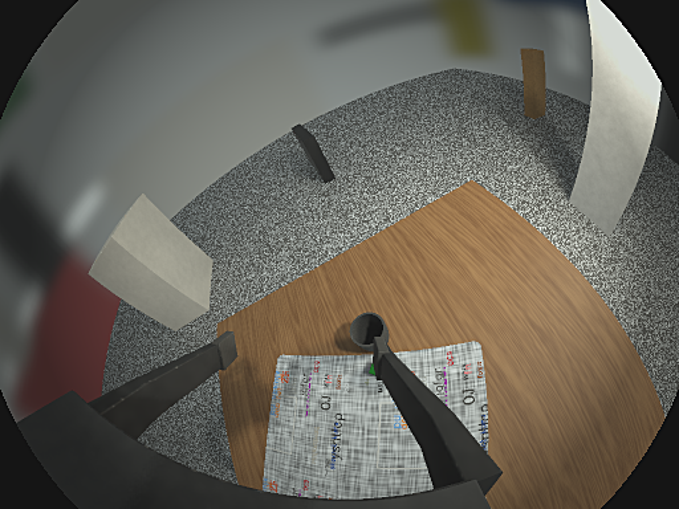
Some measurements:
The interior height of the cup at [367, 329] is 7.4 cm.
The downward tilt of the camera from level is 46°.
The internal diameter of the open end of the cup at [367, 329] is 5.6 cm.
